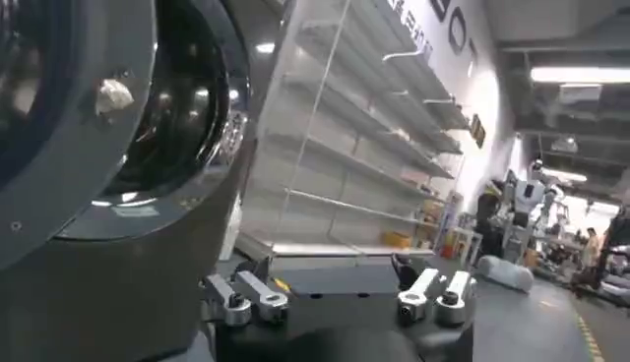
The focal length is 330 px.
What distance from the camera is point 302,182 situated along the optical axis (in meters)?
2.374

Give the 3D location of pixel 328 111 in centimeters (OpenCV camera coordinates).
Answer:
(7.0, -55.9, 240.7)

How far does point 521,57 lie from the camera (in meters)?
5.595

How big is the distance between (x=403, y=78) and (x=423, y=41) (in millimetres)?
752

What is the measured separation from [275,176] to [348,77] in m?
0.929

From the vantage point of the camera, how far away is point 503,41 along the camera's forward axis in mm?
4994

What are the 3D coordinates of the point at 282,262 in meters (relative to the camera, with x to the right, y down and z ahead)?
(-0.211, 0.428, 1.873)

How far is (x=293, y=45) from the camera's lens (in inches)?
76.06

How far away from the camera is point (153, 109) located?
2.392 feet

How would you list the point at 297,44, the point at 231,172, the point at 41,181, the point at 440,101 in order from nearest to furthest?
1. the point at 41,181
2. the point at 231,172
3. the point at 297,44
4. the point at 440,101

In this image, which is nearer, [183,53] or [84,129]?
[84,129]

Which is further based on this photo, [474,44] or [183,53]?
[474,44]

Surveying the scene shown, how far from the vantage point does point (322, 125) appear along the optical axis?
2.402m

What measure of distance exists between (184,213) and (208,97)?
0.268 metres

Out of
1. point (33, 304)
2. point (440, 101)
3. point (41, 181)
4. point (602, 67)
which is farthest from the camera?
point (602, 67)

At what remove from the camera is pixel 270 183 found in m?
2.123

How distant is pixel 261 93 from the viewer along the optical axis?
83.7 centimetres

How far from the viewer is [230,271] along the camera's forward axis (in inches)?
63.85

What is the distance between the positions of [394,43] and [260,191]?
4.713 feet

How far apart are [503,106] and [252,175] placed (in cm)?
626.0

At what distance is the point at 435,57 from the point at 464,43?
2.829 feet

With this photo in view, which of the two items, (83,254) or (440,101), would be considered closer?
(83,254)

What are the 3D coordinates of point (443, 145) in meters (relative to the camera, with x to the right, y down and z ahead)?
(1.461, -0.497, 3.812)
